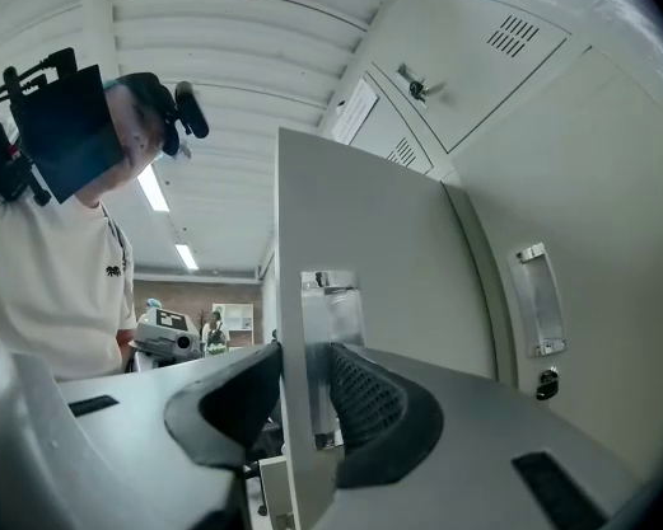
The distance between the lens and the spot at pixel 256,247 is 372.9 centimetres.
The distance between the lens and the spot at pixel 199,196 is 205.9 centimetres.
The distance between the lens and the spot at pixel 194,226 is 263.4 centimetres.
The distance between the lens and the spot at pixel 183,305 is 382.5 centimetres.
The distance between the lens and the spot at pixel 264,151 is 170.7 centimetres.
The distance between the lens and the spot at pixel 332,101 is 129.9 centimetres.
